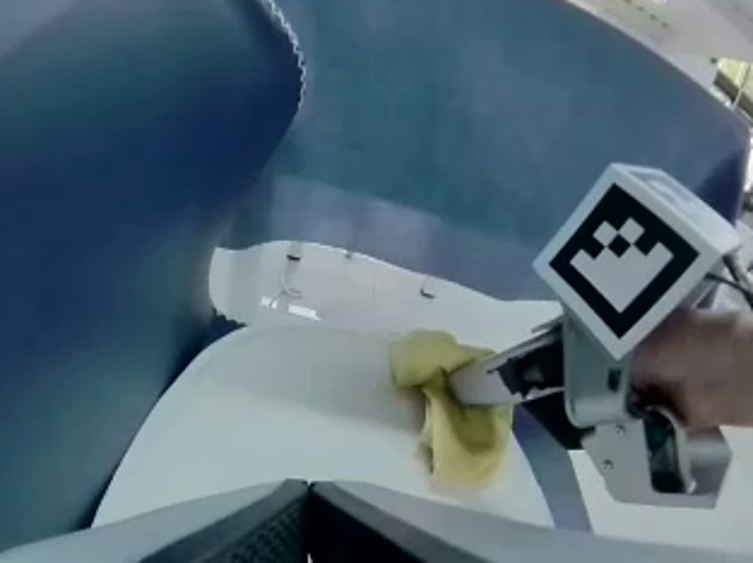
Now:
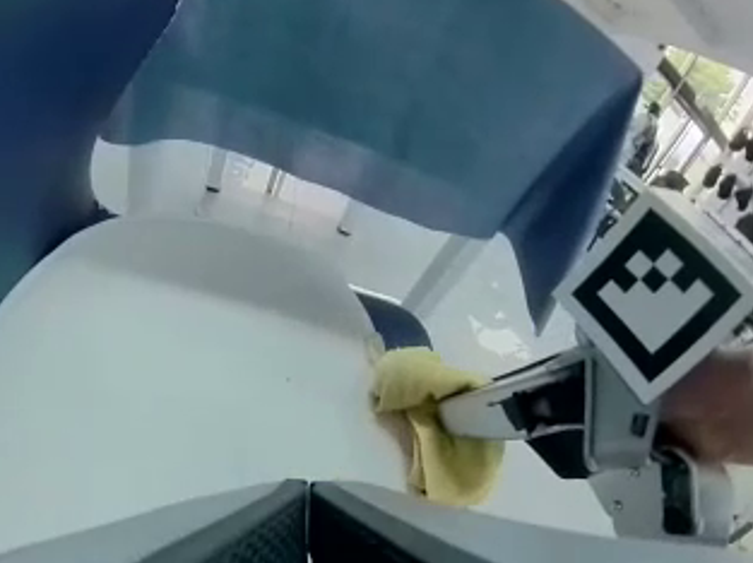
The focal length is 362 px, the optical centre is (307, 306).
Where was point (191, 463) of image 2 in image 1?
out of view
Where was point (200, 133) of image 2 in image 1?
[300, 230]
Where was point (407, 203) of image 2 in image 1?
[524, 287]
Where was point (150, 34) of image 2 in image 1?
[273, 138]
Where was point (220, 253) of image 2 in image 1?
[353, 368]
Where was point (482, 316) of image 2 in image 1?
hidden
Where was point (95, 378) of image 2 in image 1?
hidden
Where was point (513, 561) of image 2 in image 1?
on the gripper
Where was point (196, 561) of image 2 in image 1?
on the gripper
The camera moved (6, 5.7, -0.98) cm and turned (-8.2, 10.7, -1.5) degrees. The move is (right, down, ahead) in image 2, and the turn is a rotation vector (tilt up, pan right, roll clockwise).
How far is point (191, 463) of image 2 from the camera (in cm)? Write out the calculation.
In image 1: out of view, so can't triangulate
Depth by eye ≈ 19.4 cm
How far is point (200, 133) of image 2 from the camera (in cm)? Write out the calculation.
In image 1: (300, 230)
Lens distortion: too large to triangulate
Depth by eye ≈ 40.6 cm
